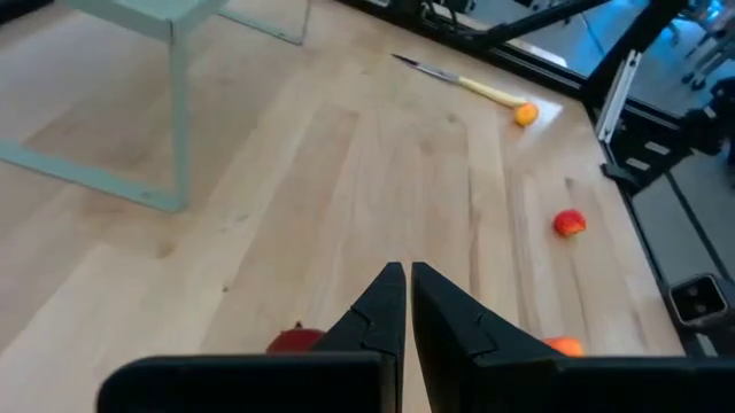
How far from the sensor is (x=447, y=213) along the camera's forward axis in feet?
1.25

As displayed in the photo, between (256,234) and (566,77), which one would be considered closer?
(256,234)

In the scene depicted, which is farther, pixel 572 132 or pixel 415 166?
pixel 572 132

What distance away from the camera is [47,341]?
21.0 centimetres

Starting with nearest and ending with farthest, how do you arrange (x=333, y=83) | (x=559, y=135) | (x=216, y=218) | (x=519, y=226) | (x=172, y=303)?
1. (x=172, y=303)
2. (x=216, y=218)
3. (x=519, y=226)
4. (x=333, y=83)
5. (x=559, y=135)

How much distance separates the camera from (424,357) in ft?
0.29

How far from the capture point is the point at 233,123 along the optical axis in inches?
14.47

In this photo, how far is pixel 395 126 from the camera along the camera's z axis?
447 mm

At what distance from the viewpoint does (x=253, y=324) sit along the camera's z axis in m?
0.25

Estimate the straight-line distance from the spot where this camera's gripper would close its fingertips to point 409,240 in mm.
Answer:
235

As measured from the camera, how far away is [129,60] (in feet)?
1.23

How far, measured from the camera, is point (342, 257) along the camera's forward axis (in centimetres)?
30.8

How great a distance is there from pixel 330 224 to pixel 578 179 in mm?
365

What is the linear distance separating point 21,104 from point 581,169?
62.4cm

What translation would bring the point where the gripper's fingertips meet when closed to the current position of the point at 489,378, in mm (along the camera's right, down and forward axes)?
(7, 4, -58)

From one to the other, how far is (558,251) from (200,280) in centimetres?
34.8

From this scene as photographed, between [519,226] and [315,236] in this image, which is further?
[519,226]

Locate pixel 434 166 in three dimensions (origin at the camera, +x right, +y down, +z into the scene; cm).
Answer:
(7.3, -4.9, 42.2)

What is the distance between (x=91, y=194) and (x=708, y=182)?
3.62 m

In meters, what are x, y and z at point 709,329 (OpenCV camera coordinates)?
(0.324, 0.115, 0.352)

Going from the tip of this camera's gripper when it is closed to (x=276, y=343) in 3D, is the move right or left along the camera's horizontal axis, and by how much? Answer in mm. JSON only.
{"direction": "left", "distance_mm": 65}

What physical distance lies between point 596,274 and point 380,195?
9.67 inches

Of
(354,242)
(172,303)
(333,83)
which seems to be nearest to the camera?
(172,303)

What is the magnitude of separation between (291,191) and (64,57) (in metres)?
0.26

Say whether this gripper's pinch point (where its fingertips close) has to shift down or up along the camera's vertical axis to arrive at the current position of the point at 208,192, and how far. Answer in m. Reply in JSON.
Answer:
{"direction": "up", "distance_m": 0.034}

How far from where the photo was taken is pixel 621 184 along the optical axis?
53.0 centimetres

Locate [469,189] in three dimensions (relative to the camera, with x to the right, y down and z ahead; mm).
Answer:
(110, -23, 415)
